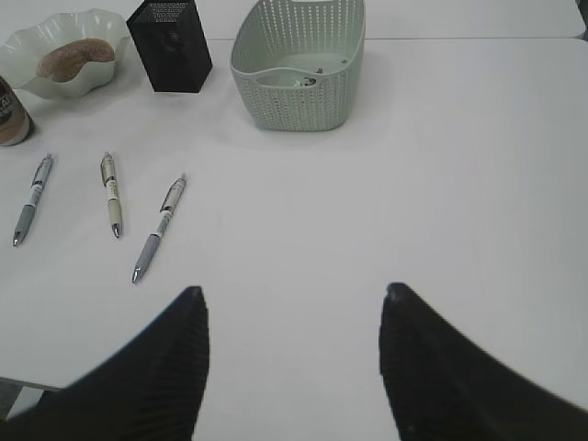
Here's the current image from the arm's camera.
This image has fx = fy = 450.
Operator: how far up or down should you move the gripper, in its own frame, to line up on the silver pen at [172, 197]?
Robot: 133 mm down.
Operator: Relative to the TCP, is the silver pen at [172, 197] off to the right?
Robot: No.
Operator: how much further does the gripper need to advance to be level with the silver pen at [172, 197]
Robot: 373 mm.
